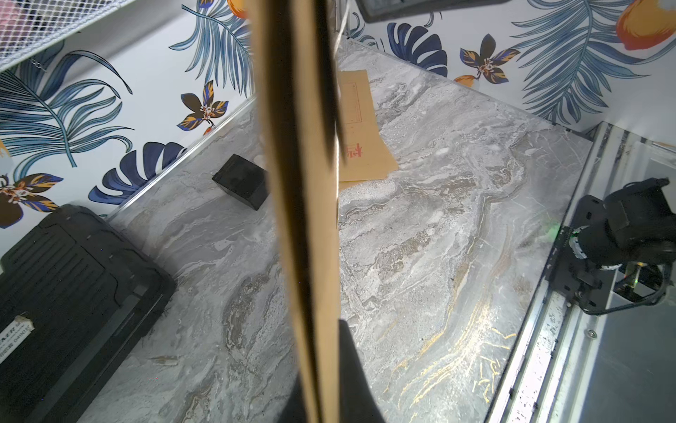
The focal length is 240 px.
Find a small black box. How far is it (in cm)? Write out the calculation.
Location: (240, 177)
Edges: (233, 196), (254, 164)
Span in the image = √((254 - 233)² + (196 - 164)²) = 38 px
Physical span ≈ 7.4 cm
Distance from the camera = focal length × physical span / span in the image = 240 × 7.4 / 38 = 46.7 cm
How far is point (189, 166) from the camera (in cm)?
54.7
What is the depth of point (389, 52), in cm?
75.7
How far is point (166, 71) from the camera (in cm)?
45.9
